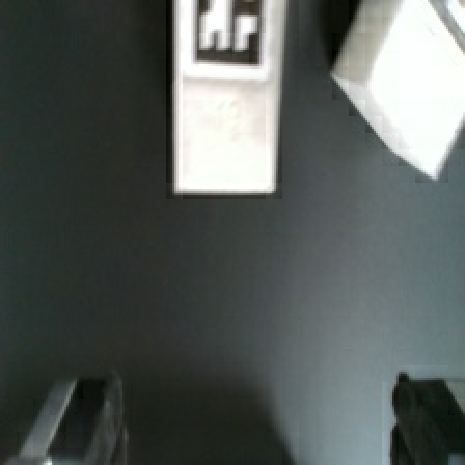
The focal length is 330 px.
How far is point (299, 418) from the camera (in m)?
0.15
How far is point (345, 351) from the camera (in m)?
0.15
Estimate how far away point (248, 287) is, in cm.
13.9
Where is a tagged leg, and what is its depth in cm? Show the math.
Pixel: (225, 104)
Edge pixels: (172, 97), (280, 99)
Size in pixels = √((280 − 172)² + (99 − 97)²) = 108 px
Real size ≈ 3.2 cm
Depth = focal length × real size ÷ size in pixels = 330 × 3.2 ÷ 108 = 9.8 cm
